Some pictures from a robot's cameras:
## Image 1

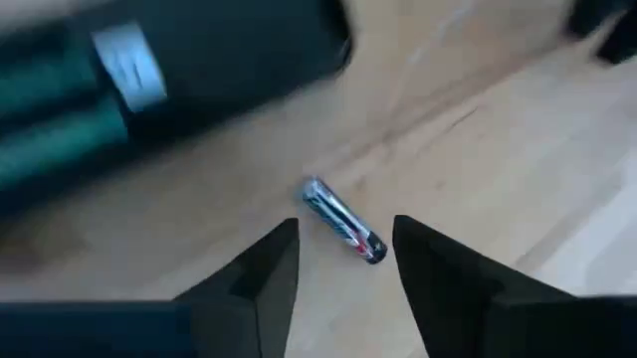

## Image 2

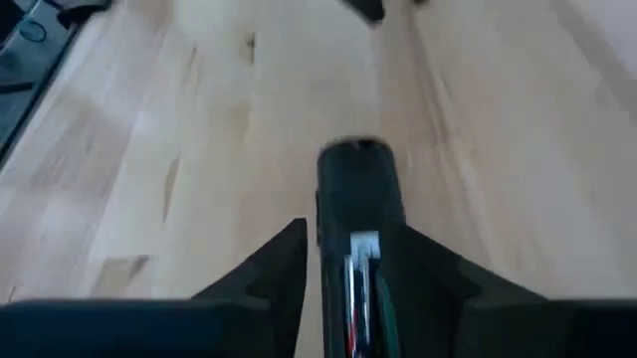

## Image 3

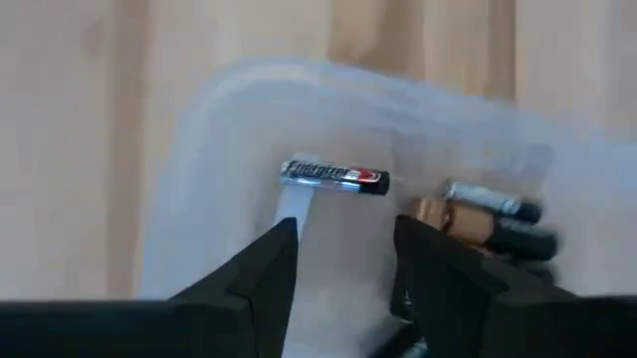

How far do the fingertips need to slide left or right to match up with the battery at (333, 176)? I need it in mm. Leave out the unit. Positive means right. -4
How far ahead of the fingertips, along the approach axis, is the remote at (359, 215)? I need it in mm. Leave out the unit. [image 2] 31
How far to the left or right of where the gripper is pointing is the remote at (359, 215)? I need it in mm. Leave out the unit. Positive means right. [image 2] +8
